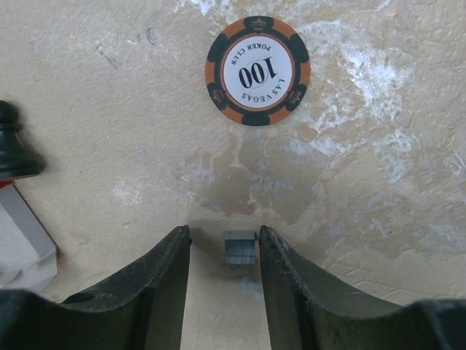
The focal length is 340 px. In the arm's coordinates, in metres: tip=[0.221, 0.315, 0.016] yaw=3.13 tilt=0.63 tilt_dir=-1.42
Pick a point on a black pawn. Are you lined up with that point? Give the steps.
Black pawn: at (16, 164)
Where the gripper would land, going straight down: (223, 249)
Offset right in the image ≈ -0.081 m
Offset up in the image ≈ 0.040 m
Image right, in the arm's axes = (cos(yaw), sin(yaw)) = (cos(3.13), sin(3.13)) = (-1.000, 0.012)
Image up, in the arm's axes = (-sin(yaw), cos(yaw)) = (-0.012, -1.000)
Move = offset right · image right + offset up · image up = -0.081 · (-1.000, 0.012) + 0.040 · (-0.012, -1.000) = (0.081, -0.041) m
New position = tip + move = (0.221, 0.315) + (0.081, -0.041) = (0.302, 0.274) m
Distance to move = √(0.081² + (-0.041)²) = 0.091 m
Lined up (within 0.02 m)? 0.091 ≥ 0.02, so no
